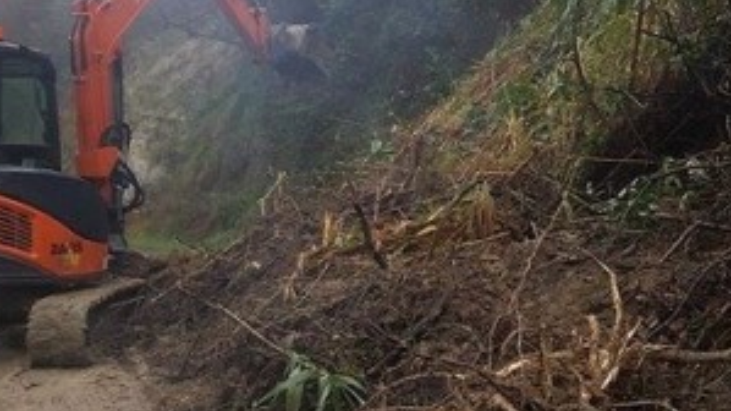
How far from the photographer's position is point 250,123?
20433 millimetres

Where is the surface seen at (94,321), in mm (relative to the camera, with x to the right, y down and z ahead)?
(-2054, 881, 9790)

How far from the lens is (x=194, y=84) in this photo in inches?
938

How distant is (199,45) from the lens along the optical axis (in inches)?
975

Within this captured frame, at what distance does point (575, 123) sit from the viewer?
9.67m

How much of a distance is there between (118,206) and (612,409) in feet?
22.9

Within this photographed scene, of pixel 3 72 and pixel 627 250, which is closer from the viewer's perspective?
pixel 627 250

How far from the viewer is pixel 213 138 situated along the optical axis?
21.6 metres

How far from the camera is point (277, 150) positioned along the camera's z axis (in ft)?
62.8

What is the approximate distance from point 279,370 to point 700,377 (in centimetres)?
243

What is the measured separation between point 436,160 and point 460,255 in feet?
9.63

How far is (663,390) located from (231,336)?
337 centimetres

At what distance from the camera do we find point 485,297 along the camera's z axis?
7.26 meters

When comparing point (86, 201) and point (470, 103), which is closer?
point (86, 201)

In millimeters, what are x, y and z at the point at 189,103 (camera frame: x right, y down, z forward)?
(-3194, -1848, 23383)

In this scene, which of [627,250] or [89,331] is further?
[89,331]

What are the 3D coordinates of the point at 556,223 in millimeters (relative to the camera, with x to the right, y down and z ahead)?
(1251, 120, 8297)

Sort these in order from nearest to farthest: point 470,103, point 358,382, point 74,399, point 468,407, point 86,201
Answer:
1. point 468,407
2. point 358,382
3. point 74,399
4. point 86,201
5. point 470,103

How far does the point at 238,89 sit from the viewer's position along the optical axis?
21762 mm

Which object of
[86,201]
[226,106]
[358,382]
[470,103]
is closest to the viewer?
[358,382]

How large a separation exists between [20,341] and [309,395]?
4709 mm

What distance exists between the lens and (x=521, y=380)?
5661mm

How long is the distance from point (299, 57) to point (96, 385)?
288 inches
